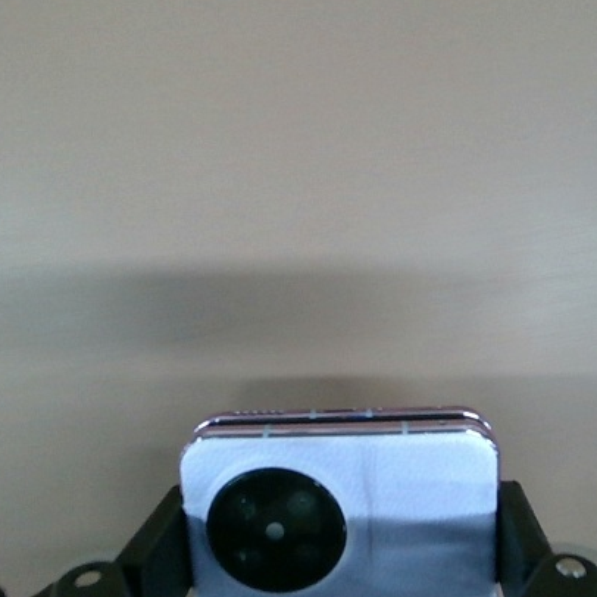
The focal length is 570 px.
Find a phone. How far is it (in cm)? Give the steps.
Pixel: (340, 527)
Edges: (188, 524), (494, 524)
Span in pixels = 494 - 188 = 306 px
True span ~ 7.2 cm
Distance = focal length * true span / span in pixels = 570 * 7.2 / 306 = 13.4 cm
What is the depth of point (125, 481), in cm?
21.6
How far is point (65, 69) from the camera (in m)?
0.22
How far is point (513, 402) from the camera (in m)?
0.21
